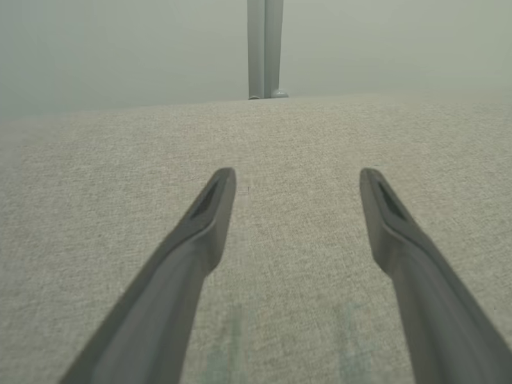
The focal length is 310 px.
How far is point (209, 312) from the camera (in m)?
0.14
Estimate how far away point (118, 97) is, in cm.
59.1
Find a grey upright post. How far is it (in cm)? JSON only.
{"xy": [258, 17], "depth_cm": 58.6}
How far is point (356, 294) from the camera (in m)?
0.15
